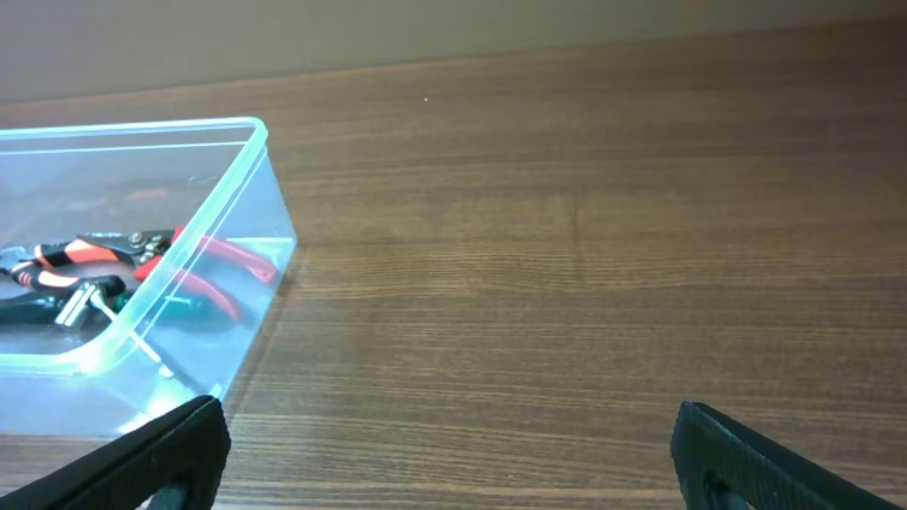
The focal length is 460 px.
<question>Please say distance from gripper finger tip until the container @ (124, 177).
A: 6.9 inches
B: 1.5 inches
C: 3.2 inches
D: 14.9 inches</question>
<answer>D</answer>
